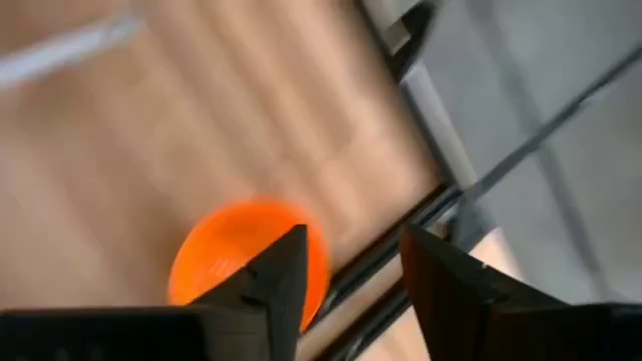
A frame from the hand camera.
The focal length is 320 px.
Question: Tell me how much farther the gripper must advance to line up with the orange bowl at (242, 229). I need it in centimeters. Format: JSON
Answer: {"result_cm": 15.5}

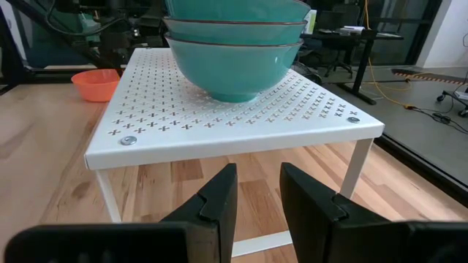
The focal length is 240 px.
Question: Tell me how much farther the gripper must advance to line up with the top bowl at (221, 10). I need it in centimeters. Format: JSON
Answer: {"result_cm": 7.5}

